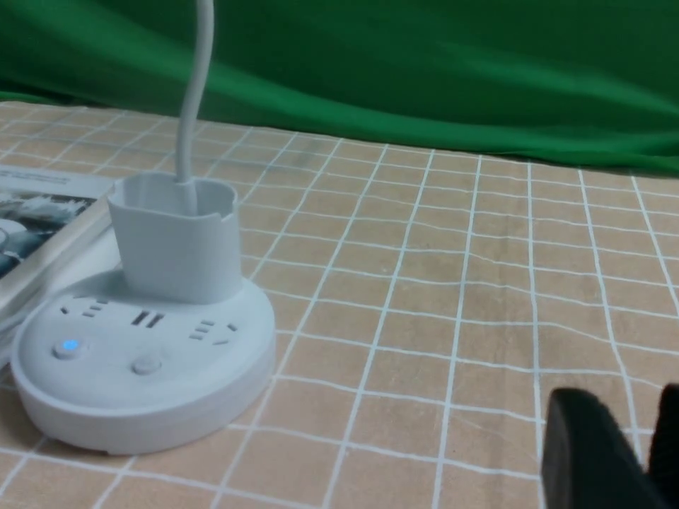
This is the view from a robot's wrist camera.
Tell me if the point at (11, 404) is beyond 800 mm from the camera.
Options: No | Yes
No
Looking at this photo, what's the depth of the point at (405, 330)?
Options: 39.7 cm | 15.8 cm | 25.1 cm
39.7 cm
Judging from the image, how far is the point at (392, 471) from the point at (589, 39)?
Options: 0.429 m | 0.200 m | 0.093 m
0.429 m
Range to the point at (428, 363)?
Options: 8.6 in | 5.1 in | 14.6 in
14.6 in
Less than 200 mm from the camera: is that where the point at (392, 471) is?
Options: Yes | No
No
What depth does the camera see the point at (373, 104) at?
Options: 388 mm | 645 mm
645 mm
